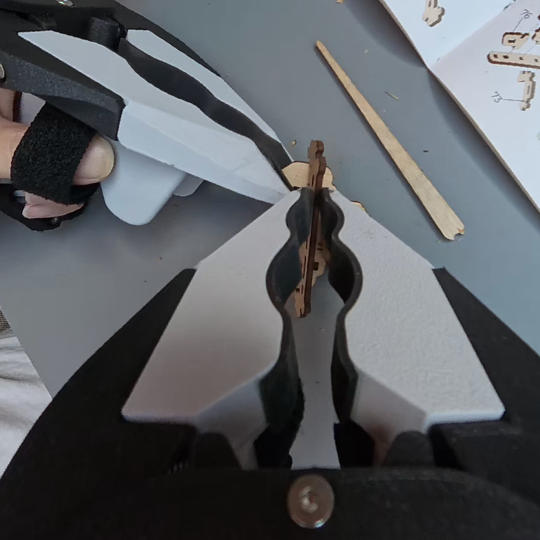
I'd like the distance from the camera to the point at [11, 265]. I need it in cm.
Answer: 25.7
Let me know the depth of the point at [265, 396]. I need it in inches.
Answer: 2.9
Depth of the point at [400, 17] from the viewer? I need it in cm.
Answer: 14.0
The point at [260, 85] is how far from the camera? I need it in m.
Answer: 0.179
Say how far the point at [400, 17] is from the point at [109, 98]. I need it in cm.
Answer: 11.3
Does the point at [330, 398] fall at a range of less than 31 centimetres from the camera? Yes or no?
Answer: Yes.
